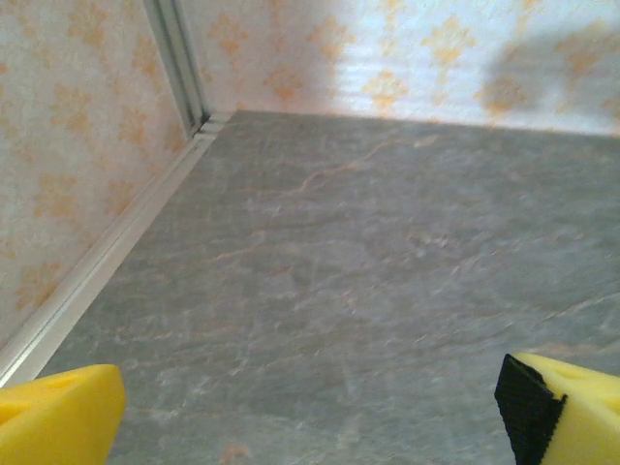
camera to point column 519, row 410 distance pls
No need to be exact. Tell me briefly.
Around 9 cm.
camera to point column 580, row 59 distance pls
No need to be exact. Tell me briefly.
Around 42 cm.
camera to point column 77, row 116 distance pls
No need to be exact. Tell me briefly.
Around 41 cm.
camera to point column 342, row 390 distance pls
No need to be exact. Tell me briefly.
Around 27 cm.
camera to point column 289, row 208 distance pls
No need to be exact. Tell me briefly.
Around 41 cm.
